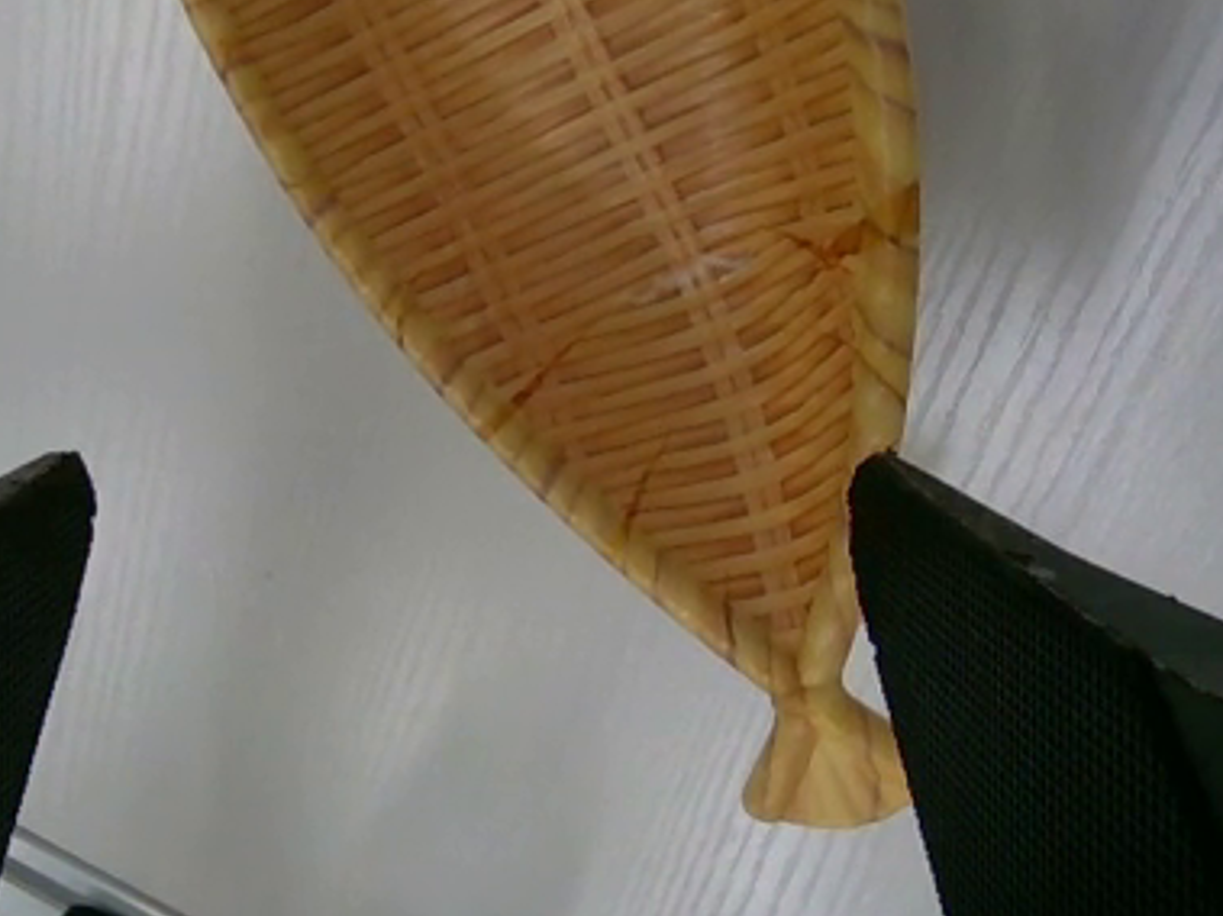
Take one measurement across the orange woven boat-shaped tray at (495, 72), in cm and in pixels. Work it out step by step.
Actual size ≈ 10.0 cm
Opposite edges: (313, 228), (900, 0)
Apparent size = √((900 − 313)² + (228 − 0)²) = 630 px
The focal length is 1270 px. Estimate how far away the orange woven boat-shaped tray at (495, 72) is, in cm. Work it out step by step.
Depth = focal length × actual size ÷ apparent size = 1270 × 10.0 ÷ 630 = 20.2 cm
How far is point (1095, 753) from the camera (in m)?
0.09
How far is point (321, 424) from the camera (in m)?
0.27
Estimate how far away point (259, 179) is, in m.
0.25
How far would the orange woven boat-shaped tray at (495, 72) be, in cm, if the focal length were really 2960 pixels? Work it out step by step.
Depth = focal length × actual size ÷ apparent size = 2960 × 10.0 ÷ 630 = 47.0 cm
